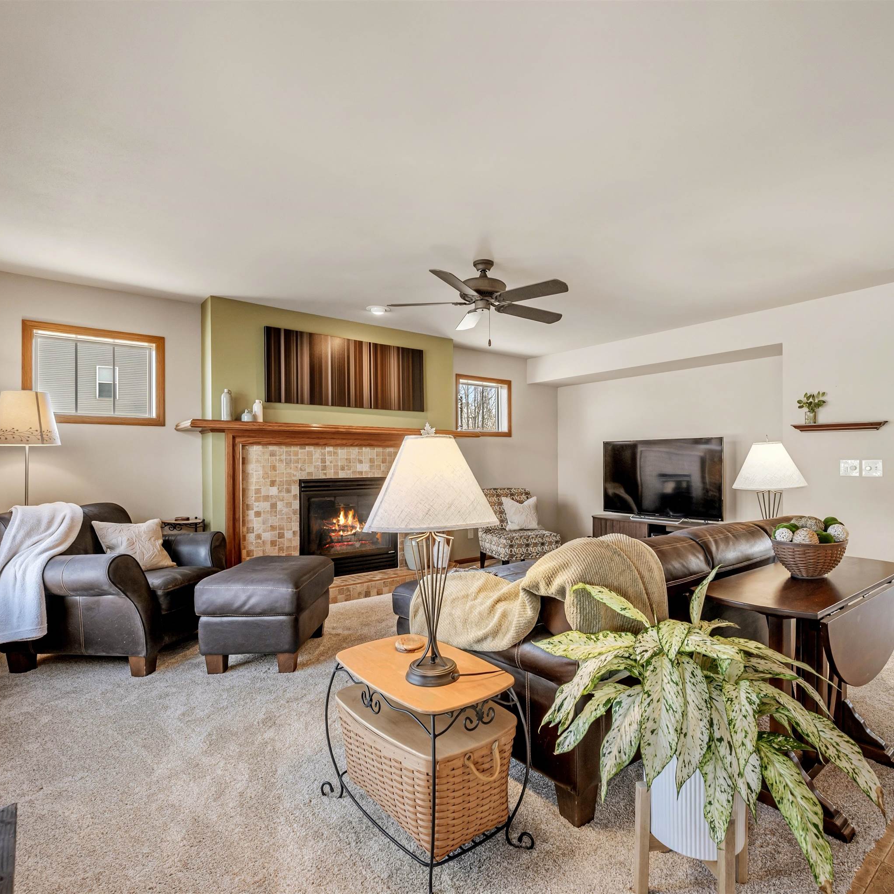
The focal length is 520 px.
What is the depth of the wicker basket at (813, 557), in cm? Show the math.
Opposite edges: (771, 543), (846, 545)
Actual span ≈ 27.5 cm
Apparent span = √((846 - 771)² + (545 - 543)²) = 75 px
Distance = focal length · actual span / apparent span = 520 · 27.5 / 75 = 190.7 cm
